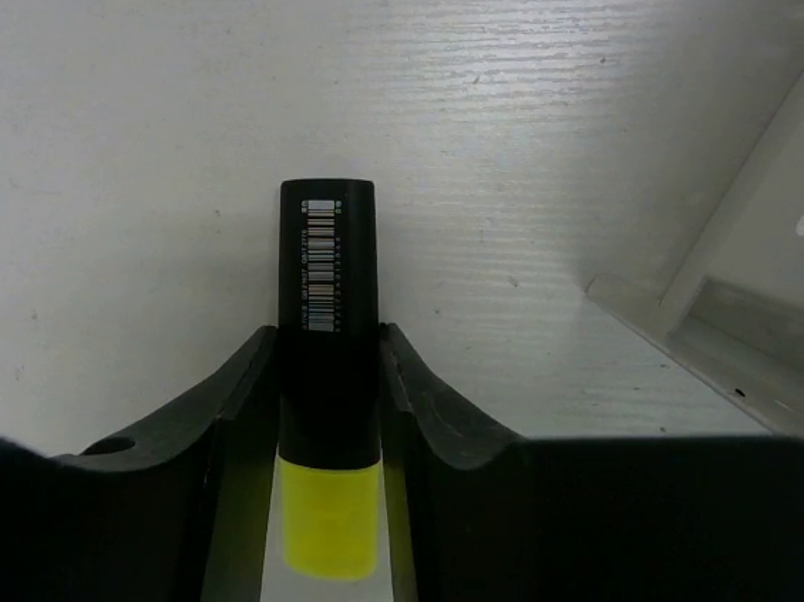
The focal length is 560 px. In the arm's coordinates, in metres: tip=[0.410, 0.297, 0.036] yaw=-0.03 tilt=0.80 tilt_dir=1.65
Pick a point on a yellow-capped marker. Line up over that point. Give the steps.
Yellow-capped marker: at (328, 276)
Where the gripper would land: (331, 337)
Offset right in the image ~ 0.001 m
Offset up in the image ~ 0.017 m
Image right, in the arm's axes = (cos(yaw), sin(yaw)) = (cos(-0.03), sin(-0.03)) = (1.000, -0.030)
Image up, in the arm's axes = (-sin(yaw), cos(yaw)) = (0.030, 1.000)
Move = offset right * image right + offset up * image up = 0.001 * (1.000, -0.030) + 0.017 * (0.030, 1.000) = (0.002, 0.017) m
Target = tip + move = (0.410, 0.297) + (0.002, 0.017) = (0.412, 0.314) m
Length of the move = sqrt(0.002**2 + 0.017**2) = 0.017 m
Lined up already (within 0.02 m)? 0.017 < 0.02, so yes
